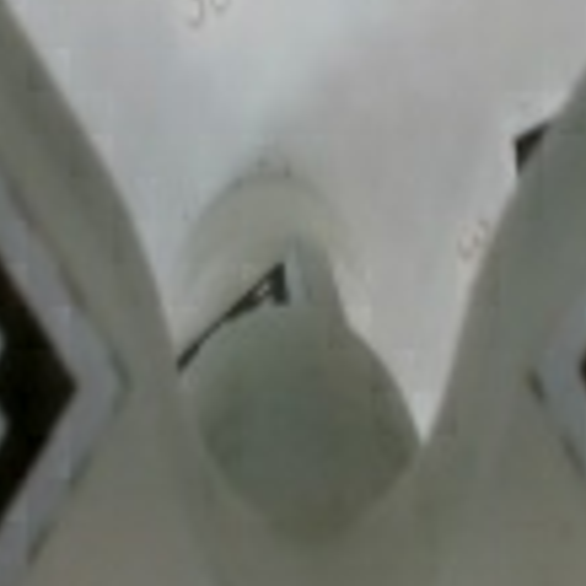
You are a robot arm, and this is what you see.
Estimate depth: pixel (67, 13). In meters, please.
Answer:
0.153 meters.
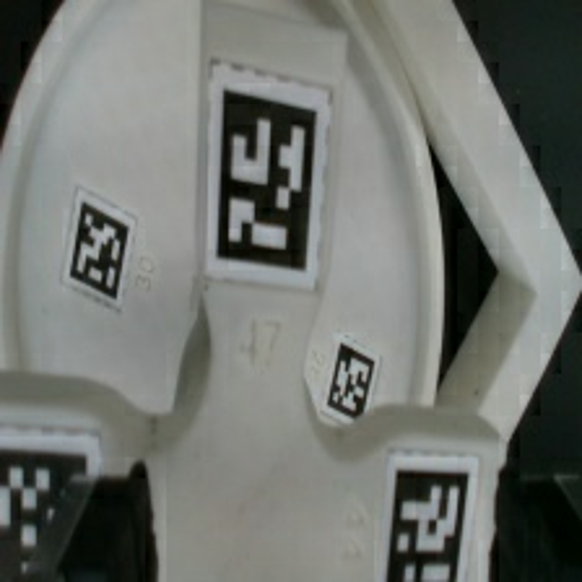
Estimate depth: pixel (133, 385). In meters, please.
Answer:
0.194 meters.
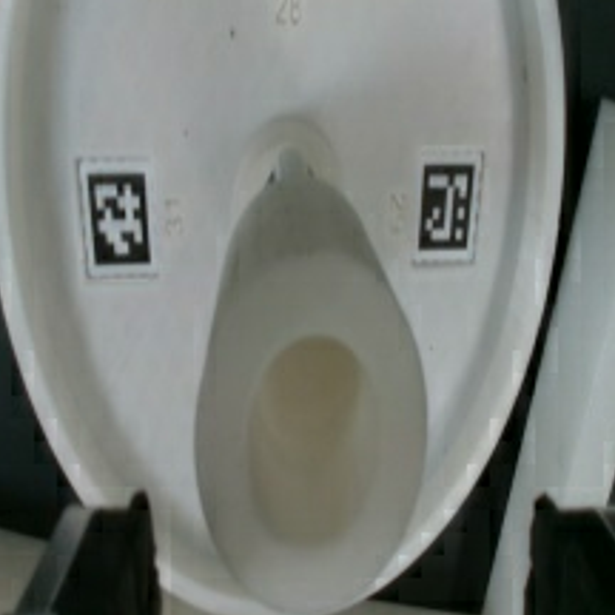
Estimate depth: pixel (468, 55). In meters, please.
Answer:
0.166 meters.
